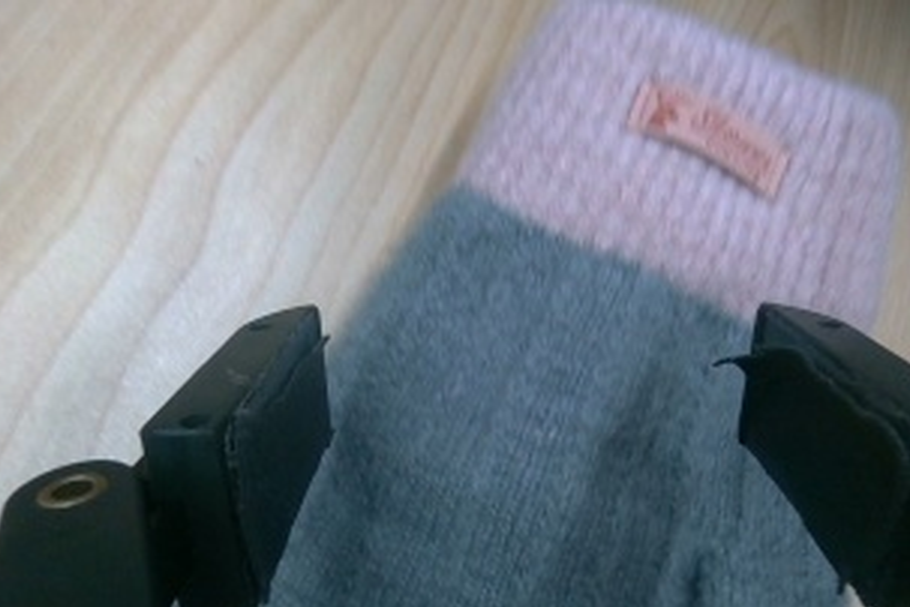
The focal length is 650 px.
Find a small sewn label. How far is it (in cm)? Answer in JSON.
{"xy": [677, 115], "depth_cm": 11.8}
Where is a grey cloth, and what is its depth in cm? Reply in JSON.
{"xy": [551, 563], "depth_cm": 11.5}
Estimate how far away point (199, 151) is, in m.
0.147
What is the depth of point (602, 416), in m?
0.122
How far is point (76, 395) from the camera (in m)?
0.125
